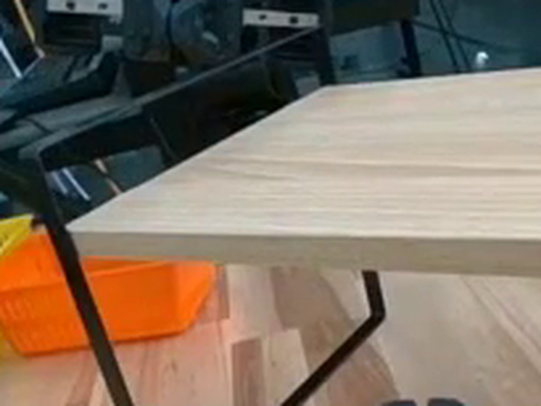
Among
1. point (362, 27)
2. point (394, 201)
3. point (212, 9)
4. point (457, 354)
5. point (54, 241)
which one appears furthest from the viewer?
point (362, 27)

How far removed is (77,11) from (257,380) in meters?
0.26

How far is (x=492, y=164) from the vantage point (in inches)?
11.61

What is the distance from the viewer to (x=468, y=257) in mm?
241

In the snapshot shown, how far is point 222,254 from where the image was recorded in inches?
11.67

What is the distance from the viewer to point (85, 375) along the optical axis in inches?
22.19

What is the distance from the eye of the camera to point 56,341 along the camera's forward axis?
60.3 centimetres

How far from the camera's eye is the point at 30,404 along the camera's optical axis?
1.791ft

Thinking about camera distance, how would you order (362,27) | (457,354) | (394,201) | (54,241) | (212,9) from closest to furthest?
1. (394,201)
2. (54,241)
3. (457,354)
4. (212,9)
5. (362,27)

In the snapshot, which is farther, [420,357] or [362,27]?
[362,27]

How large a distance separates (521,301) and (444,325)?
0.163 ft

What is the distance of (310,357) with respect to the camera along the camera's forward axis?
1.669 feet

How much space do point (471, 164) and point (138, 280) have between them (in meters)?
0.32

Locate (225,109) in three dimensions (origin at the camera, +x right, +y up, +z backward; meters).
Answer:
(-0.035, 0.076, -0.729)

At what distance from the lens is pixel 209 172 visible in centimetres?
37.5

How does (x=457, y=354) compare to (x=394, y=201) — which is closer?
(x=394, y=201)

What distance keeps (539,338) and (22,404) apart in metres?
0.32

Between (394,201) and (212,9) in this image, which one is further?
(212,9)

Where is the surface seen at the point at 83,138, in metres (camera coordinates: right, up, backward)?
(-0.248, 0.084, -1.190)

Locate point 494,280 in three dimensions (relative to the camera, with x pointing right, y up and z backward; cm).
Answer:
(14.7, -5.1, -54.6)

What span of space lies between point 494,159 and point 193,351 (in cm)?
31.1

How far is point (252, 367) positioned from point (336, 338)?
55 millimetres

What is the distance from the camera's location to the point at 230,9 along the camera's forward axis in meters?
0.52
